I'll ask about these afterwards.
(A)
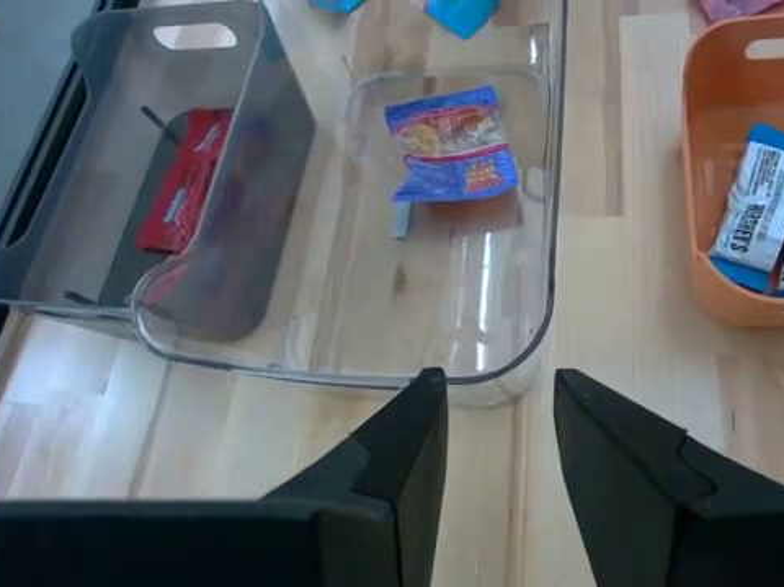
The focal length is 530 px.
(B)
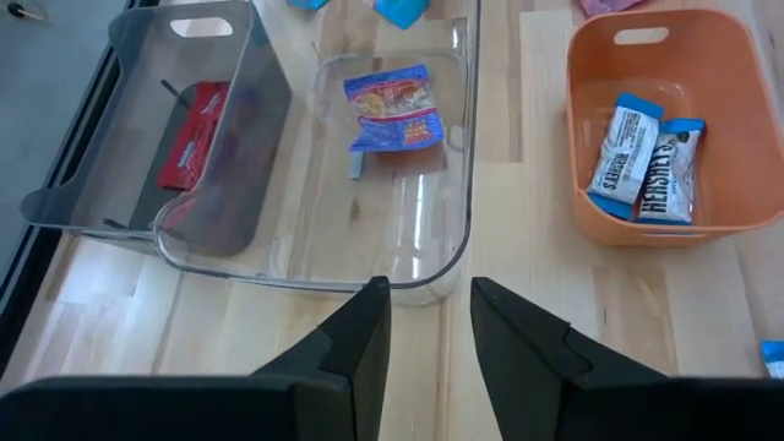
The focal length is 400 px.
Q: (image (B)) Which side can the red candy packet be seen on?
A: Left.
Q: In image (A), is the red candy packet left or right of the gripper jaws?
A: Left.
